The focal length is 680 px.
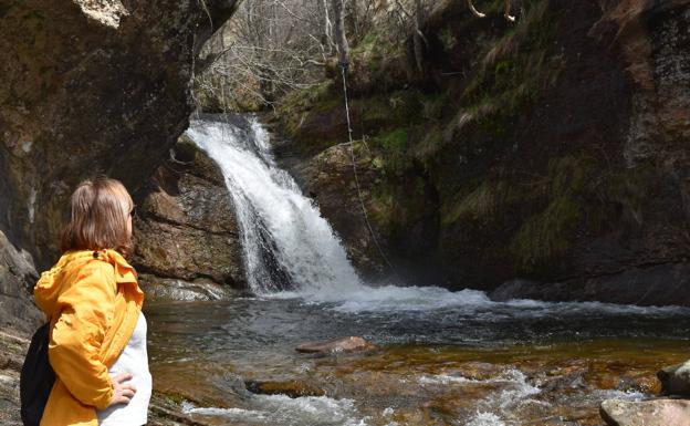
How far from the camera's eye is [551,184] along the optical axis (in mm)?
10086

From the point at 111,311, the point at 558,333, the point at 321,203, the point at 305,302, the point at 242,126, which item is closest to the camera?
the point at 111,311

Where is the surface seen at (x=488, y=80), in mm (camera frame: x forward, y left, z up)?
(11258, -2378, 2204)

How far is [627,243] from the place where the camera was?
934 centimetres

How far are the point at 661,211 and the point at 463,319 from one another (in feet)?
10.2

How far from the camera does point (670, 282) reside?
8.94 meters

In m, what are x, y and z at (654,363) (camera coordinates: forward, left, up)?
(5.57, -2.54, -1.24)

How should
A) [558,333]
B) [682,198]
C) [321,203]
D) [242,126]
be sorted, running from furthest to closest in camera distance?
[242,126], [321,203], [682,198], [558,333]

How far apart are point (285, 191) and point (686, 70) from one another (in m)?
7.61

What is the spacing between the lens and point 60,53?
7160 mm

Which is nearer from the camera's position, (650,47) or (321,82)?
(650,47)

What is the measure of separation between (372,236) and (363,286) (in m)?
0.93

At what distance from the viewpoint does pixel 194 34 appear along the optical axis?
8555 mm

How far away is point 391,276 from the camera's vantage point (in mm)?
12273

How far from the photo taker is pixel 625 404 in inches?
162

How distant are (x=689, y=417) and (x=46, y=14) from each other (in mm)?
6601

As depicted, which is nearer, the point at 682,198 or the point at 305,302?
the point at 682,198

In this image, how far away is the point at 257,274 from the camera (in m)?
12.5

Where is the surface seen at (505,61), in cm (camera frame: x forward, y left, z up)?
(1098, -261, 245)

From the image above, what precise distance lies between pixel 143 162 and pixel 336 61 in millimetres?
6393

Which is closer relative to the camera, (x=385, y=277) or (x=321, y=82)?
(x=385, y=277)

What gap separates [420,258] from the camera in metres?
12.1

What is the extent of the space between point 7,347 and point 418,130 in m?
9.51
